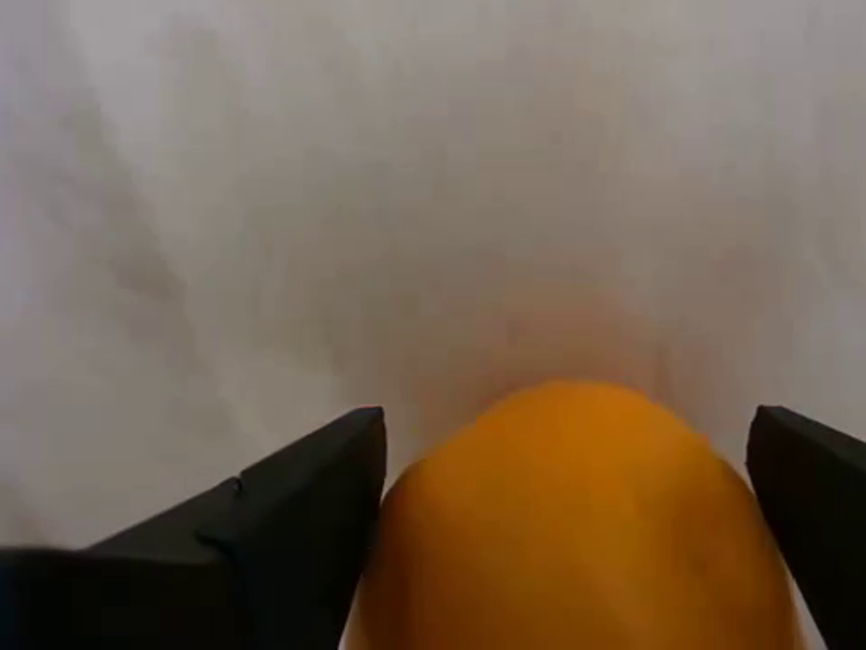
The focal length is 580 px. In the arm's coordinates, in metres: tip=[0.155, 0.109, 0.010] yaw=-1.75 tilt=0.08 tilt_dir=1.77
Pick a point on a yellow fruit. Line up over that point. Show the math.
Yellow fruit: pixel (574, 538)
Going straight down, the gripper lands at: (566, 428)
Offset right in the picture ≈ 0.001 m
Offset up in the picture ≈ 0.002 m
Picture right, in the arm's axes = (cos(yaw), sin(yaw)) = (cos(-1.75), sin(-1.75)) = (-0.178, -0.984)
Picture up, in the arm's axes = (-sin(yaw), cos(yaw)) = (0.984, -0.178)
Move = offset right × picture right + offset up × picture up = 0.001 × (-0.178, -0.984) + 0.002 × (0.984, -0.178) = (0.002, -0.001) m
New position = tip + move = (0.155, 0.109) + (0.002, -0.001) = (0.157, 0.108) m
Length of the move = √(0.002² + (-0.001)²) = 0.002 m
Lined up already (within 0.02 m)? 0.002 < 0.02, so yes
